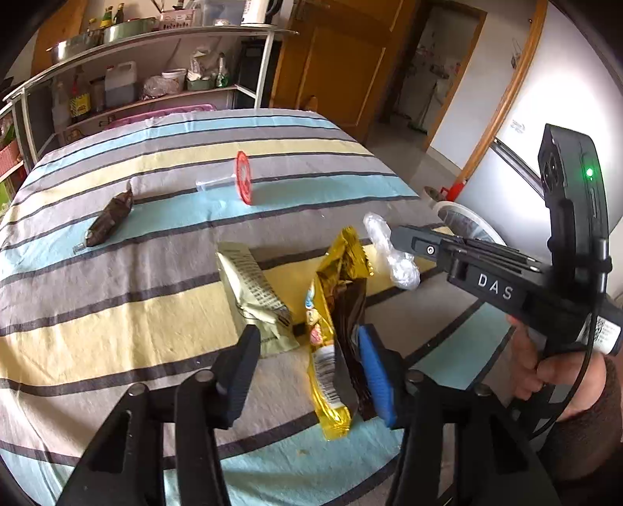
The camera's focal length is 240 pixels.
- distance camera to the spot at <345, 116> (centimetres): 127.9
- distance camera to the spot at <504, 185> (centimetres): 51.5
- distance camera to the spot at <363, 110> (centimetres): 130.0
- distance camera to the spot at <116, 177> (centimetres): 18.9
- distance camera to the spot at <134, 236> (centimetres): 15.3
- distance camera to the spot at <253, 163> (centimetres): 24.6
